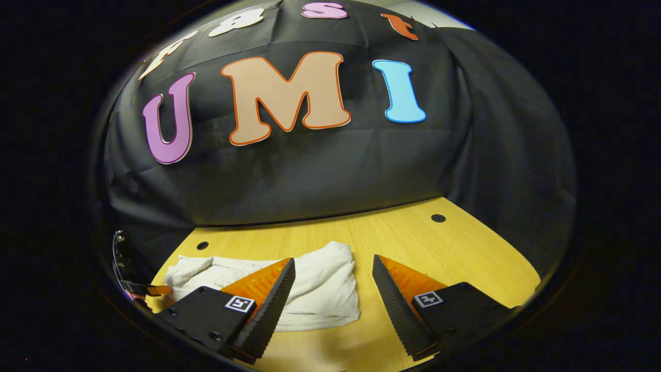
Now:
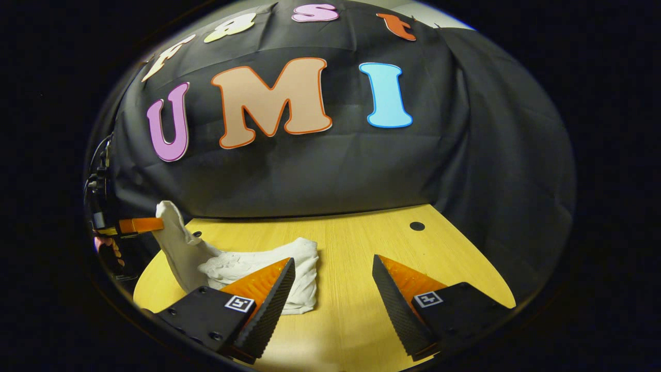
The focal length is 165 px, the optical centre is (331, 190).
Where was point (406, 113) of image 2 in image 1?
[420, 108]
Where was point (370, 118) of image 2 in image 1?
[387, 113]
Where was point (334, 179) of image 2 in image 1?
[355, 176]
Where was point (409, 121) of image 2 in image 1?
[423, 116]
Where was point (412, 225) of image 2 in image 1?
[433, 218]
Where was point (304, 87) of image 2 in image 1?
[322, 80]
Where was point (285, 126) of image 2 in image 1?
[304, 121]
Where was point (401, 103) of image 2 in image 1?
[414, 98]
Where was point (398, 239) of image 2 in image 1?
[425, 232]
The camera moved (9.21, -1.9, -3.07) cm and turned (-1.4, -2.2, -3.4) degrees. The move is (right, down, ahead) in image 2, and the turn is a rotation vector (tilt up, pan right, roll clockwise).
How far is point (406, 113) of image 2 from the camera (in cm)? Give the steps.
In image 1: (420, 108)
Lens distortion: too large to triangulate
Depth ~ 47.4 cm
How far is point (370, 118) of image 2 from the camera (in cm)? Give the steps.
In image 1: (387, 113)
Lens distortion: too large to triangulate
Depth ~ 48.0 cm
